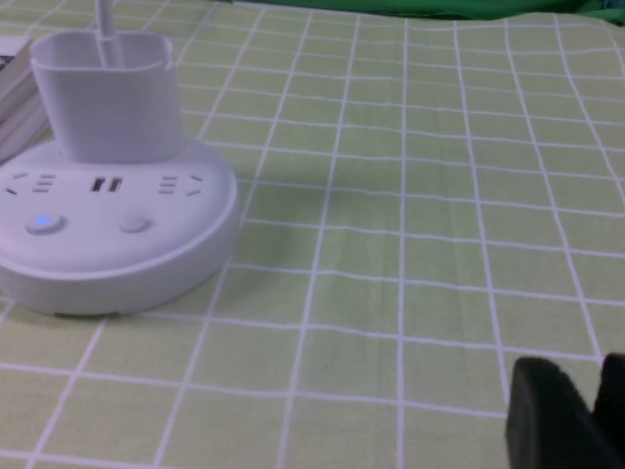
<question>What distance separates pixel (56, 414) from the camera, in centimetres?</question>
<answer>25.9 centimetres.</answer>
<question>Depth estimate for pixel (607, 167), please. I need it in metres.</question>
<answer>0.409 metres.</answer>
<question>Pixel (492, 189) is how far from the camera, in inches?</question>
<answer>15.3 inches.</answer>
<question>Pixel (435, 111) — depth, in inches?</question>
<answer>18.4 inches.</answer>
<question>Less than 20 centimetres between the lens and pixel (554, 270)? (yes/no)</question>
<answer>No.</answer>
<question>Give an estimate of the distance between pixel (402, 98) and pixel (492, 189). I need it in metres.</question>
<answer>0.135 metres.</answer>
